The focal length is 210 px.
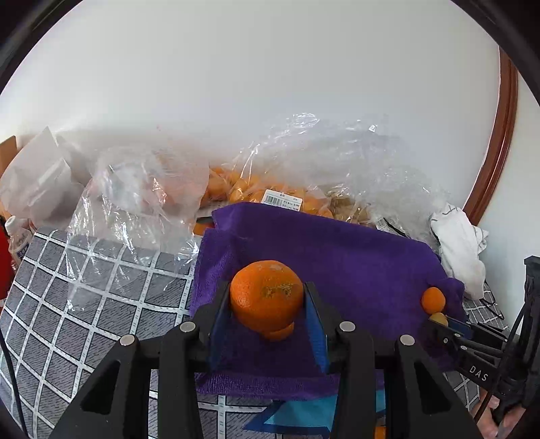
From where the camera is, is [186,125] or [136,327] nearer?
[136,327]

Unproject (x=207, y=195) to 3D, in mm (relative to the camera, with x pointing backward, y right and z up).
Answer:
(-303, -90, 59)

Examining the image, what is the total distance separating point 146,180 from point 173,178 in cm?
3.5

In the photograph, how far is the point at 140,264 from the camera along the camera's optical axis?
0.18 metres

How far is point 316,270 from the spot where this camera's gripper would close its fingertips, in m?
0.12

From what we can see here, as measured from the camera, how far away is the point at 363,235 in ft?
0.91

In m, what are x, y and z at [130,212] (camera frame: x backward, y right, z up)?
(-0.201, -0.158, 0.025)

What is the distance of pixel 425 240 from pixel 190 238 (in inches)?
17.81

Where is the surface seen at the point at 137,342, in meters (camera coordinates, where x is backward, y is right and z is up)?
(-0.064, -0.052, -0.044)

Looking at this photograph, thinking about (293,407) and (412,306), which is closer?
(293,407)

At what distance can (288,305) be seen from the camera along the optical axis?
10.1cm

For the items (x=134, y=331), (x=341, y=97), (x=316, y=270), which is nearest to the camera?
(x=134, y=331)

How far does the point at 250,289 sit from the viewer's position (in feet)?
0.34

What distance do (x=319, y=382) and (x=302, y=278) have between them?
124 millimetres

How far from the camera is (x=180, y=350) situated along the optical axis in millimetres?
62

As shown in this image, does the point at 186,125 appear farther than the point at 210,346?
Yes

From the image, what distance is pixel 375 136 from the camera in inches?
13.01

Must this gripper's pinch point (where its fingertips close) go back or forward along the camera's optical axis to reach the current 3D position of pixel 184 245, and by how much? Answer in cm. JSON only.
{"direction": "forward", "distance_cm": 5.6}

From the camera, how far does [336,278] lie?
23.4cm

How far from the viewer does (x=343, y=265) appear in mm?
254

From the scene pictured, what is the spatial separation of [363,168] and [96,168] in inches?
17.01

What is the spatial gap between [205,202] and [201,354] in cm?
26.2

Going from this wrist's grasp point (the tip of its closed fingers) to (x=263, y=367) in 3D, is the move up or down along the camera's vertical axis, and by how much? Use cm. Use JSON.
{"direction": "down", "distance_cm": 6.9}

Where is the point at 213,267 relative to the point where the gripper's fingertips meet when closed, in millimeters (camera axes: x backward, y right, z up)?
(-44, -46, 6)

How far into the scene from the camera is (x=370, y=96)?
290mm

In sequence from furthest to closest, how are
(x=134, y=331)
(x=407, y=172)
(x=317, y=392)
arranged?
(x=407, y=172)
(x=134, y=331)
(x=317, y=392)

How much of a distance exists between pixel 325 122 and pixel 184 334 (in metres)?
0.30
